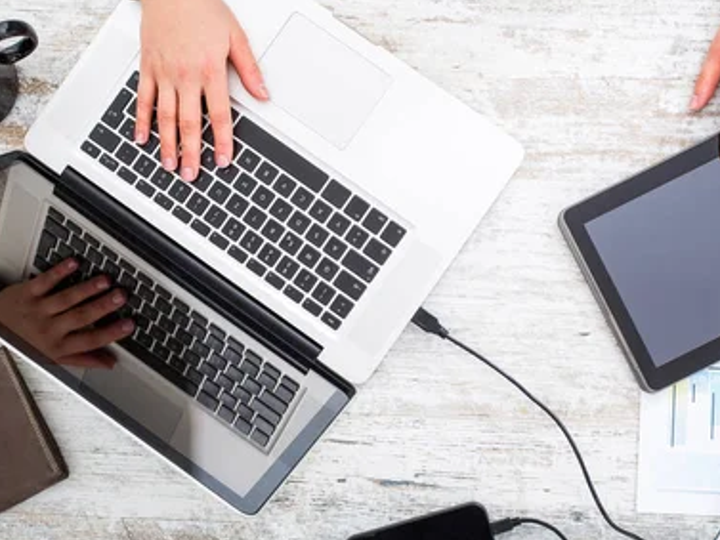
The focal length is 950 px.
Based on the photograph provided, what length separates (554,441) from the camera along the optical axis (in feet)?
3.06

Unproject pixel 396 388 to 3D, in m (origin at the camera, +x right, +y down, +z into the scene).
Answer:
(0.04, 0.12, 0.95)

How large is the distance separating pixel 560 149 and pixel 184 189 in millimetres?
368

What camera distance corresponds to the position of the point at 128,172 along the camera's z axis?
922 mm

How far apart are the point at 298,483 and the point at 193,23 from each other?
0.46 meters

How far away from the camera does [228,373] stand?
2.93 feet

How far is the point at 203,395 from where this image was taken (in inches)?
35.0

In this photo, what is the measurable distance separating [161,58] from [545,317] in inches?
17.6

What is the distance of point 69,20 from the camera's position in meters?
0.97

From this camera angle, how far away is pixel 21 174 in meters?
0.91

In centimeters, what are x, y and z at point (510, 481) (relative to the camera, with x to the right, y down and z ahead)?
(15, 21, 94)

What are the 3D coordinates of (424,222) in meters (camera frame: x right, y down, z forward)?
(0.06, -0.04, 0.90)

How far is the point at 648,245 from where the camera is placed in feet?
2.91

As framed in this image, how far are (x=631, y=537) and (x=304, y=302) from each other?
1.29ft

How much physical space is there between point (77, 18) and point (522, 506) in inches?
26.0

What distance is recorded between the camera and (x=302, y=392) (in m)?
0.89

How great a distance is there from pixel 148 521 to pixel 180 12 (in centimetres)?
50

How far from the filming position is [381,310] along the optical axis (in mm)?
890
